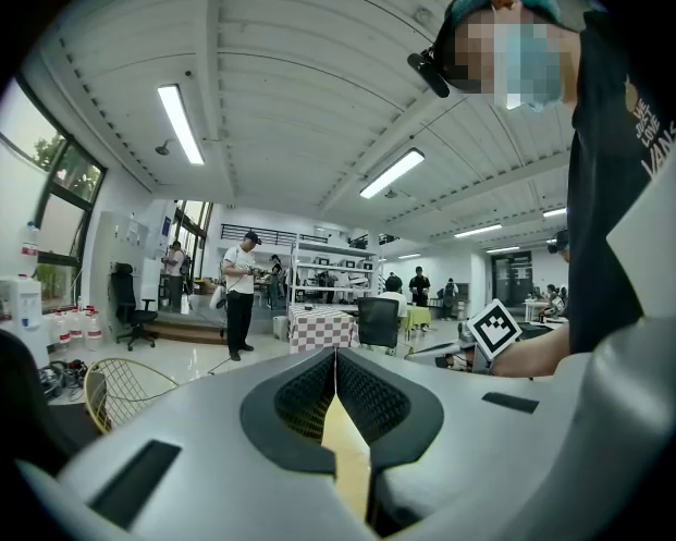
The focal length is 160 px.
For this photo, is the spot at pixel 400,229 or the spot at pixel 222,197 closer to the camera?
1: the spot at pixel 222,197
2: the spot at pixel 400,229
1
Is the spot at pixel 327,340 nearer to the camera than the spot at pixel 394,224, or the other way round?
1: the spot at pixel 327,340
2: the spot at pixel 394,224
1
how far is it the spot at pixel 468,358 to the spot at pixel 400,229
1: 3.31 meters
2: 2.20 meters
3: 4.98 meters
3
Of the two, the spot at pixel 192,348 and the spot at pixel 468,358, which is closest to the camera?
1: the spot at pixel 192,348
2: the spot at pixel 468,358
2
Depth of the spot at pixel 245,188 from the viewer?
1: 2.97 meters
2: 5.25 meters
1
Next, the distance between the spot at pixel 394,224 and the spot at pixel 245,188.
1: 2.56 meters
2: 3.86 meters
2
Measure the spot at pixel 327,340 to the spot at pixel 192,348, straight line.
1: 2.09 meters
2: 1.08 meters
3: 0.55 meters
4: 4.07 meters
1
